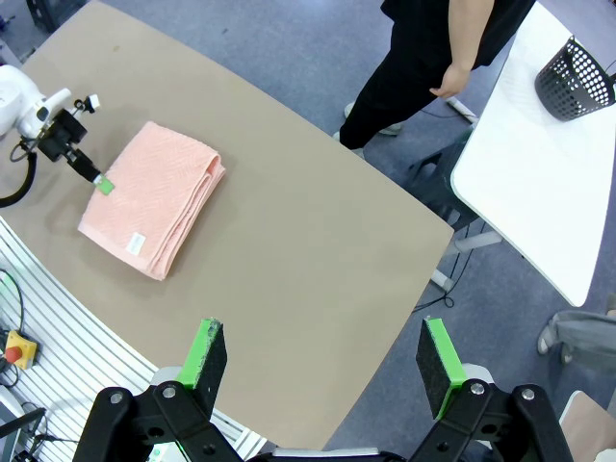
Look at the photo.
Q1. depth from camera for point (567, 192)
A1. 86.7 cm

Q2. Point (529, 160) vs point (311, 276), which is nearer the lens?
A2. Point (311, 276)

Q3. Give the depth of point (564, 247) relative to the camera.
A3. 82.8 cm

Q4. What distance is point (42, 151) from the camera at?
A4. 48.1 cm

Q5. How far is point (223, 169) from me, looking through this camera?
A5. 66.9 cm

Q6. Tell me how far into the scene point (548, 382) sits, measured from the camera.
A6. 170.6 cm

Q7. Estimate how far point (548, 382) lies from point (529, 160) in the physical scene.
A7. 168.9 cm

